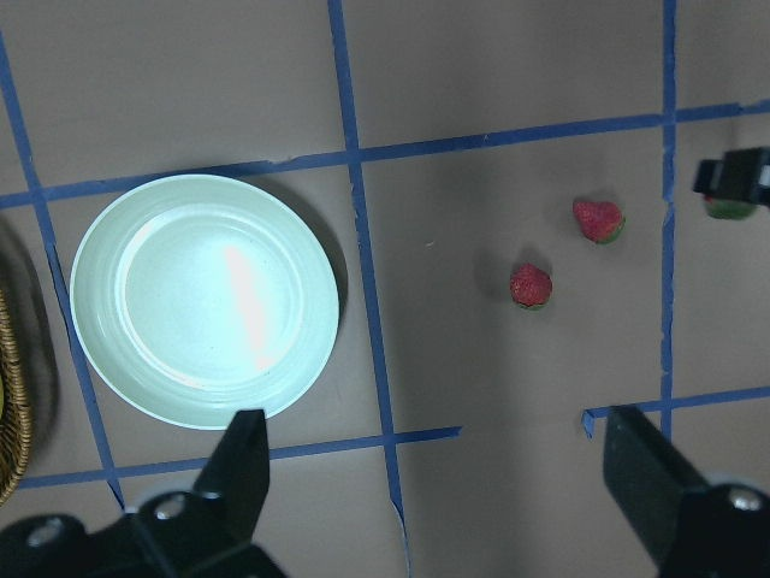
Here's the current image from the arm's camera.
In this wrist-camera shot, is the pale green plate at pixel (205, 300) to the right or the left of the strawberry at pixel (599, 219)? left
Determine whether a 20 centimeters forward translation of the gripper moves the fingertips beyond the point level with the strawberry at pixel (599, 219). No
